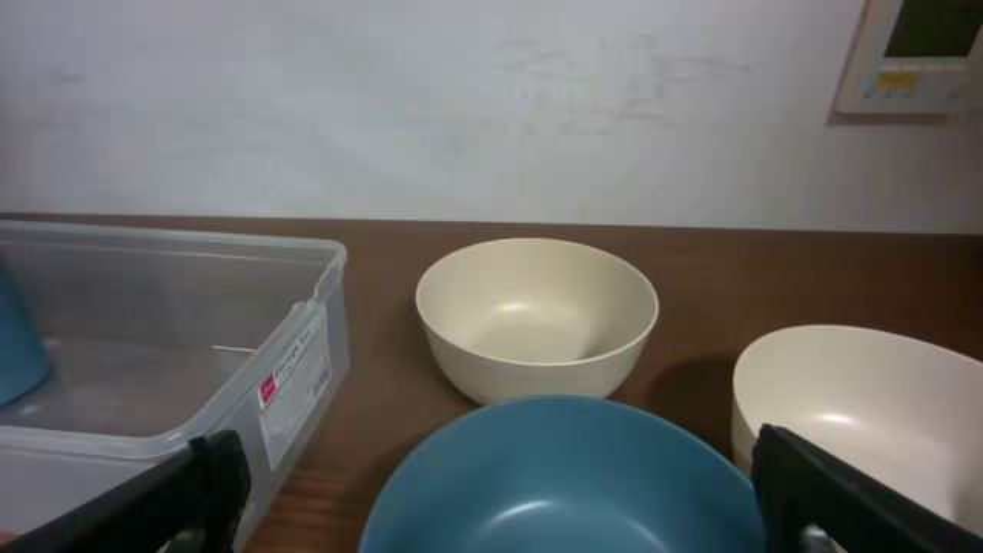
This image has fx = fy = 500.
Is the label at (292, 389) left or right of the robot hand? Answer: left
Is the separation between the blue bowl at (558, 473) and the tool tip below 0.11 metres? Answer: no
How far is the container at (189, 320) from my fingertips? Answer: around 37.6 centimetres
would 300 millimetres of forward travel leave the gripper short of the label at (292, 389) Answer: no
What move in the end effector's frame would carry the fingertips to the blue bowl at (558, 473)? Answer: 3.7 centimetres to the right, 13.4 centimetres down and 12.4 centimetres forward
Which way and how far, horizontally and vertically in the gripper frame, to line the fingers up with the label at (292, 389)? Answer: 11.0 centimetres to the left and 10.4 centimetres down
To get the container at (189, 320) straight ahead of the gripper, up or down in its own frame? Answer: down
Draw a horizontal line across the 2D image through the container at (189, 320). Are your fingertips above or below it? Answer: below
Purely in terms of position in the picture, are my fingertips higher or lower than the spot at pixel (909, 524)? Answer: higher
